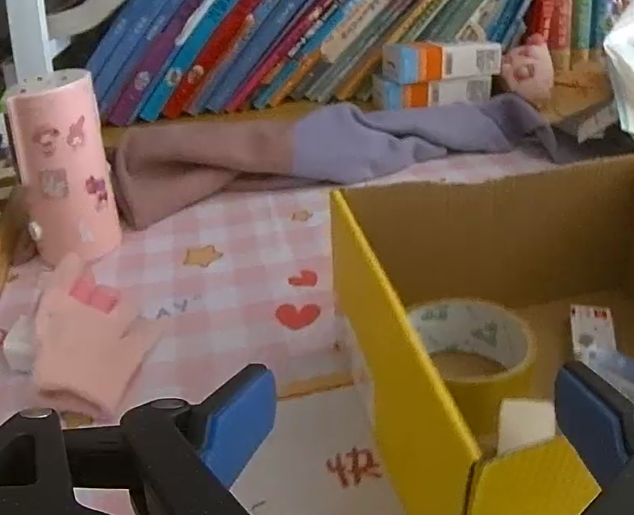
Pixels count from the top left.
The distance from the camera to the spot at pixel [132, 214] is 0.564m.
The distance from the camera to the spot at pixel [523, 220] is 0.389m.
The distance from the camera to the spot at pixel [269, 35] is 0.699m.
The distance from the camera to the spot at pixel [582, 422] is 0.115m.
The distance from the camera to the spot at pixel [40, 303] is 0.393m.
